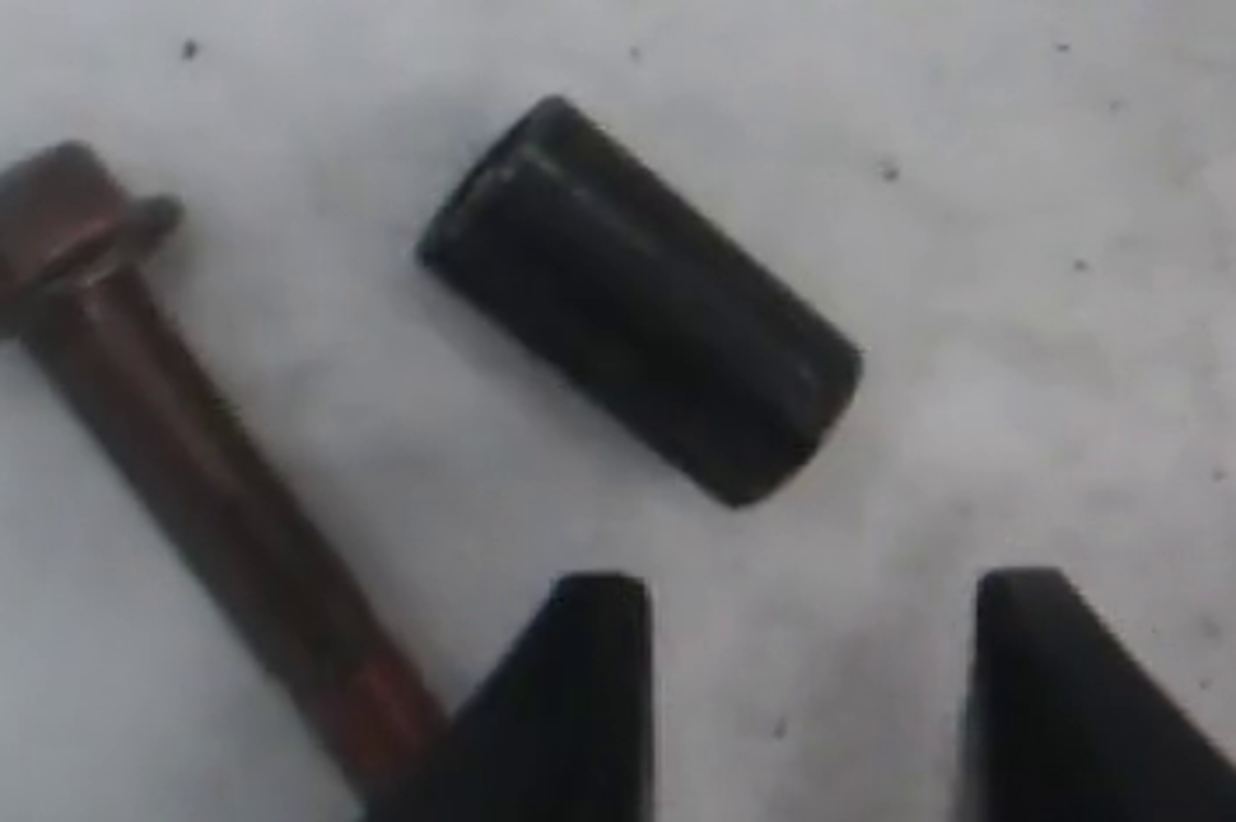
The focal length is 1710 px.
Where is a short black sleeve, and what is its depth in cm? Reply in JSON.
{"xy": [642, 299], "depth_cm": 13.7}
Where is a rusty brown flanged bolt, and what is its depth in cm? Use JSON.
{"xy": [169, 421], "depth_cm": 13.5}
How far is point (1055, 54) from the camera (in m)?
0.156
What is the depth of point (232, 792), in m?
0.152
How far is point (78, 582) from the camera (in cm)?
14.6
